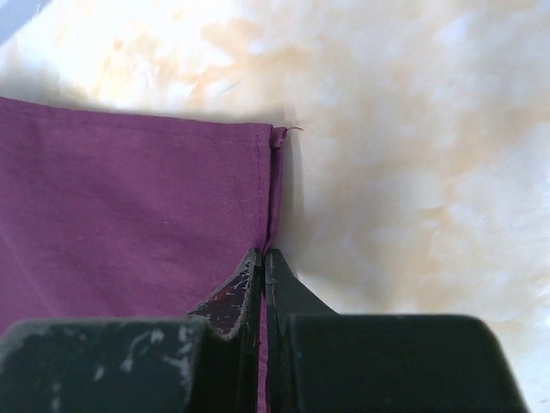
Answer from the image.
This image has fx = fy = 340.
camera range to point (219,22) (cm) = 14
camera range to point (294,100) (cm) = 13
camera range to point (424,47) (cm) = 11
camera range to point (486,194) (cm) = 11
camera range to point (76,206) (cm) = 19
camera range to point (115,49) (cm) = 16
